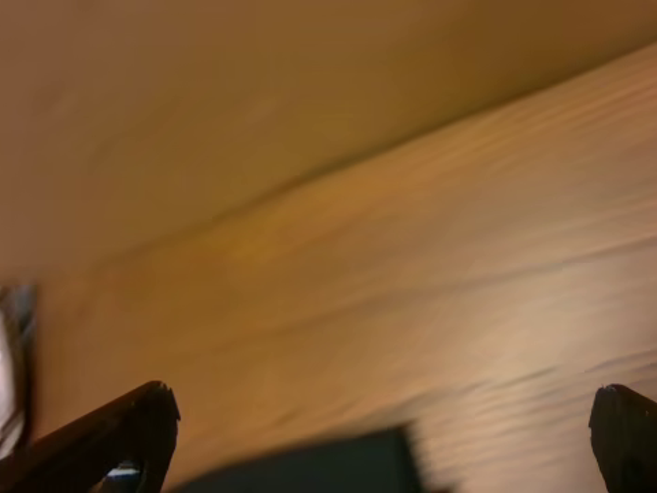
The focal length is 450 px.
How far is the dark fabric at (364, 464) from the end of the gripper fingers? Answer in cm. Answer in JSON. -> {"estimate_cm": 36.5}
